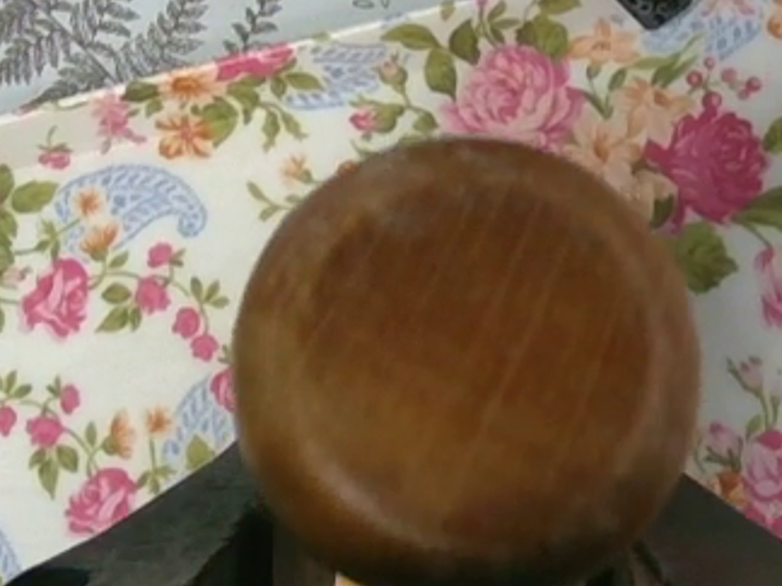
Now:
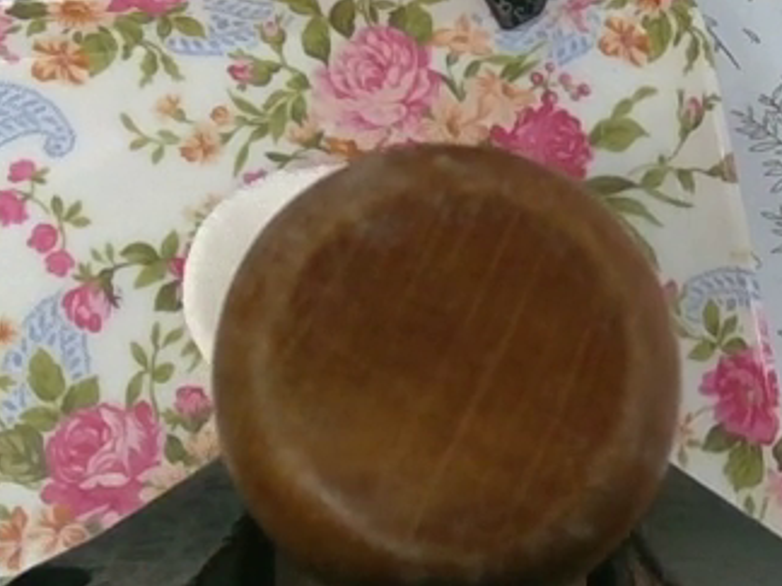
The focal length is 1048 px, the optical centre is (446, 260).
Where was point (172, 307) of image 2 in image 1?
hidden
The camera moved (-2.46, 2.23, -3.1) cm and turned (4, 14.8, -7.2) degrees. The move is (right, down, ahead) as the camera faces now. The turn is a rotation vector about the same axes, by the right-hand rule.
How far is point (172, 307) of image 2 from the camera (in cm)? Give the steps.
Match in image 1: hidden, so can't triangulate
Depth ≈ 26.0 cm
